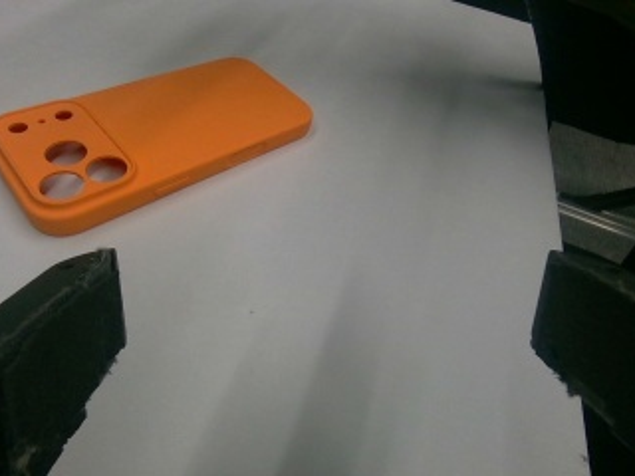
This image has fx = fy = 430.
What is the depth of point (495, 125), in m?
0.289
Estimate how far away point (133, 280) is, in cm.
16.8
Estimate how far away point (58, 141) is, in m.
0.190
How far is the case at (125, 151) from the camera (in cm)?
21.2
